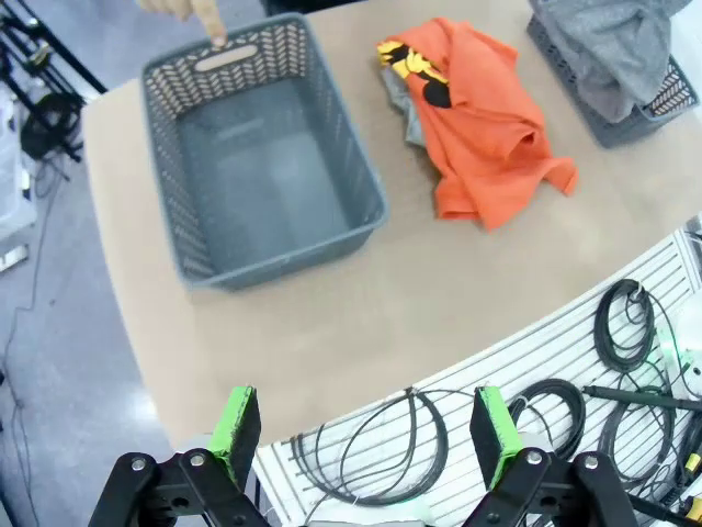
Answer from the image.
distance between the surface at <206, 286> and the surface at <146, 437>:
49.3 inches
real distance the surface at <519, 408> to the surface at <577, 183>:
15.0 inches
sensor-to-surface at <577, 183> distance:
21.7 inches
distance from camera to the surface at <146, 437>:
49.4 inches
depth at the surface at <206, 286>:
14.5 inches
